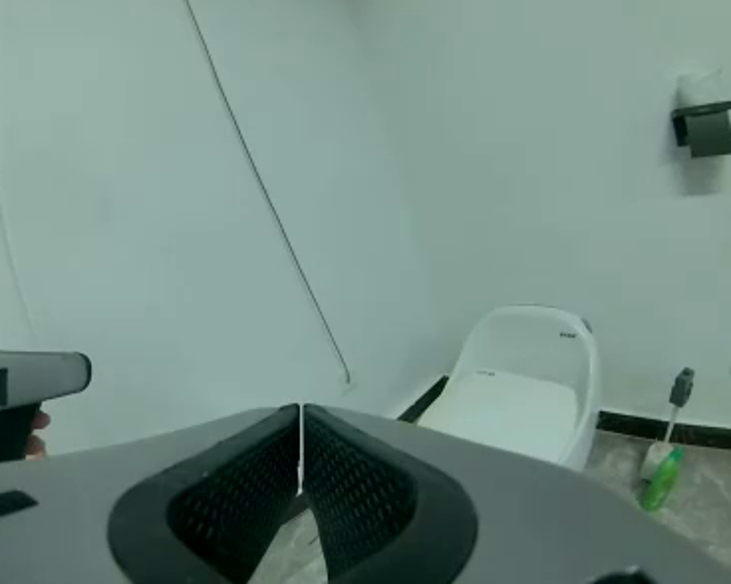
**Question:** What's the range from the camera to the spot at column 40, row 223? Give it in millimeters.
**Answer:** Looks like 438 millimeters.

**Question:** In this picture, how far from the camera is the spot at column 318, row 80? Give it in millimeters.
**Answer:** Its depth is about 989 millimeters.

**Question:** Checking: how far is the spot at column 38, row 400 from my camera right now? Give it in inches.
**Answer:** Maybe 4.0 inches.

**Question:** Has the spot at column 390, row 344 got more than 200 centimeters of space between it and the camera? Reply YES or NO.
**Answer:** NO

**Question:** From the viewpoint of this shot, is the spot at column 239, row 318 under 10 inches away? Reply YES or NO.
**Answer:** NO

